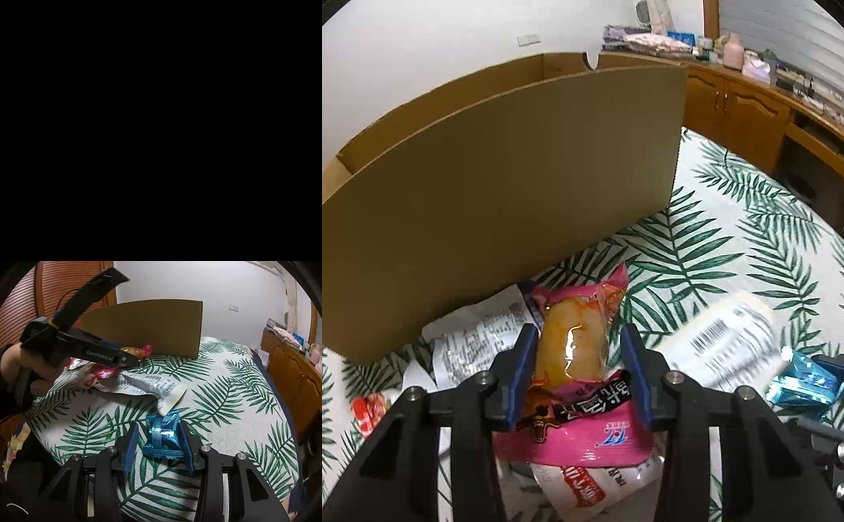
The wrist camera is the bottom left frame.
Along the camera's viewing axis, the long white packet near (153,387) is 6 in out.
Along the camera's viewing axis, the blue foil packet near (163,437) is 4 in out.
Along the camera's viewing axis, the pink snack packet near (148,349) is 9 in out.
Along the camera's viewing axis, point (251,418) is 5 in out.
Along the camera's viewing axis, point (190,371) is 8 in out.
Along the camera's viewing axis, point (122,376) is 7 in out.
